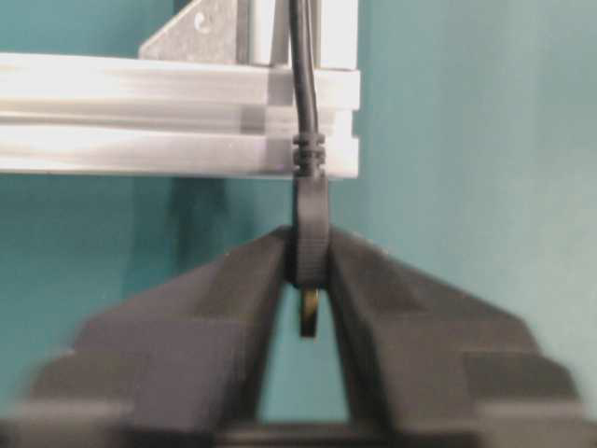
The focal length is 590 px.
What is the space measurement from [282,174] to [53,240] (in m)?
0.074

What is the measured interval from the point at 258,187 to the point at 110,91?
5.5 cm

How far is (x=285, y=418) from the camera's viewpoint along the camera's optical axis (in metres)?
0.191

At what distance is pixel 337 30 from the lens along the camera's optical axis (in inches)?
6.25

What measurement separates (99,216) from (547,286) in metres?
0.150

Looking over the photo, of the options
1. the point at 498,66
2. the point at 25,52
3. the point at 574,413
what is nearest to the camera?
the point at 574,413

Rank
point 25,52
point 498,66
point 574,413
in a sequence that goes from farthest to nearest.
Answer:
1. point 498,66
2. point 25,52
3. point 574,413

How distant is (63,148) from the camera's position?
155 mm

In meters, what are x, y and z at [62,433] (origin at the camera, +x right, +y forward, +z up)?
(-0.023, 0.061, -0.022)

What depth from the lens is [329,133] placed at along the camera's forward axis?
16.4 centimetres

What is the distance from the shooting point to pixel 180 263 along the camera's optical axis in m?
0.184

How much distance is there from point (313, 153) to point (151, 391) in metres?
0.099

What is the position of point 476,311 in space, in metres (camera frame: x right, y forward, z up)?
(0.026, 0.082, -0.013)

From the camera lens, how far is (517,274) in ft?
0.658

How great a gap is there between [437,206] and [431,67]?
0.045 metres

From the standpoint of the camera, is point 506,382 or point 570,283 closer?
point 506,382

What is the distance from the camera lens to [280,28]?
15.8cm

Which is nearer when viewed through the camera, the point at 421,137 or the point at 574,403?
the point at 574,403

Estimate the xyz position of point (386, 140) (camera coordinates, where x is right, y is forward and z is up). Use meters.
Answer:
(0.032, 0.192, 0.026)

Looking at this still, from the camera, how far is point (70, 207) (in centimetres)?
17.9

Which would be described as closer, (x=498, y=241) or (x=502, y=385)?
(x=502, y=385)

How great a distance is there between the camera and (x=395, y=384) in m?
0.068
